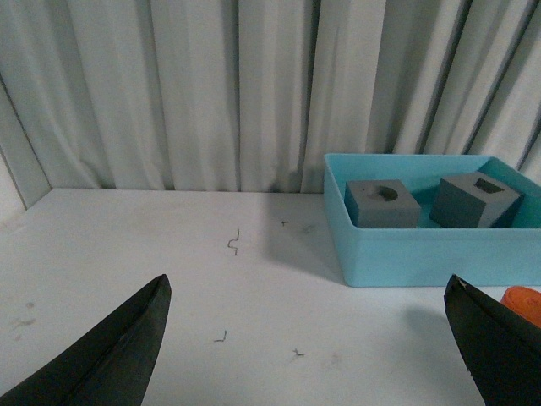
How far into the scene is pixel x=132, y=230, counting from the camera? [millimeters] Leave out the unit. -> 561
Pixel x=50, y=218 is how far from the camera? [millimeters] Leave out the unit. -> 583
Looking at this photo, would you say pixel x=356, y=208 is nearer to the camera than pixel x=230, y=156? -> yep
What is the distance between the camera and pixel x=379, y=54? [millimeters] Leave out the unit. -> 541
